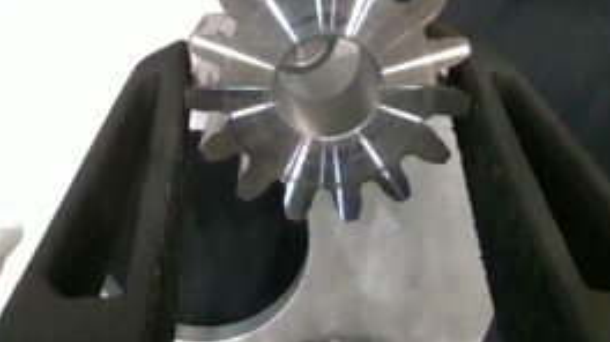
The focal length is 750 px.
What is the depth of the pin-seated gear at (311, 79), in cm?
11.0
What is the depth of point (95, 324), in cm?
7.3
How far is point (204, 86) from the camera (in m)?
0.110
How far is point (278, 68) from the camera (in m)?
0.108
